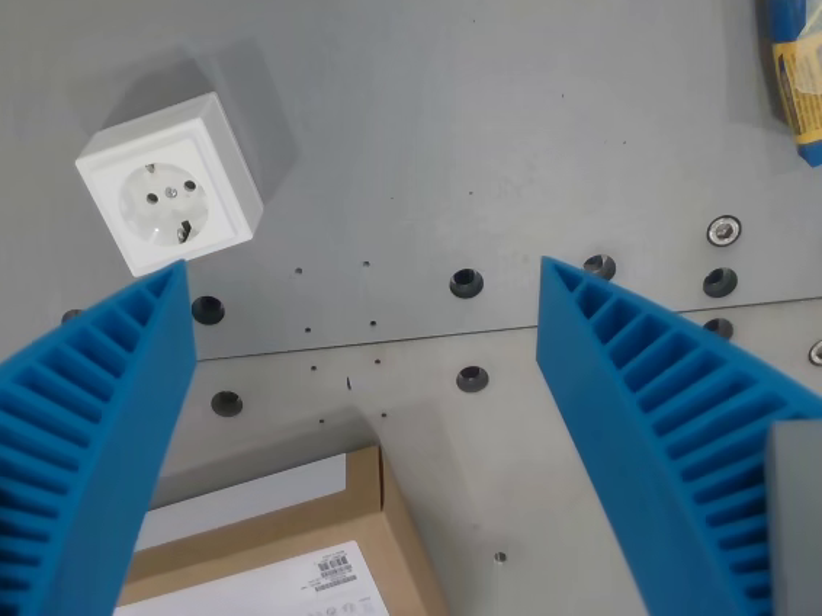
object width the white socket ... 7 cm.
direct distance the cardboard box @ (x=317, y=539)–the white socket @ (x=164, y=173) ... 21 cm.
